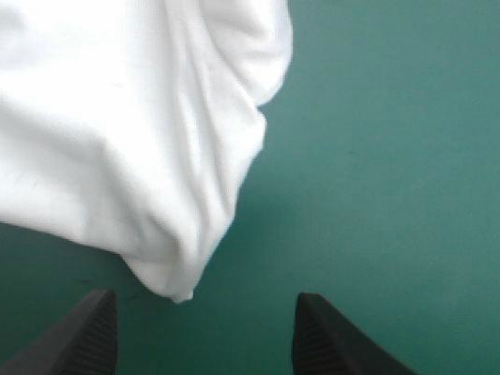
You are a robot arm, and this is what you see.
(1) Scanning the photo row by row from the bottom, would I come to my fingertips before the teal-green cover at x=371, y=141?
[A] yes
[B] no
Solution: [A] yes
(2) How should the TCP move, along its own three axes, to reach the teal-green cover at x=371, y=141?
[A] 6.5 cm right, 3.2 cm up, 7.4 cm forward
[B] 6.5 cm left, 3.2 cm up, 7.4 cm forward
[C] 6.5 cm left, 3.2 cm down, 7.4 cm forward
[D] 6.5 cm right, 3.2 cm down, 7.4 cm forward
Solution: [A] 6.5 cm right, 3.2 cm up, 7.4 cm forward
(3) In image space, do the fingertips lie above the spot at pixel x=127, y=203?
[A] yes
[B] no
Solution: [B] no
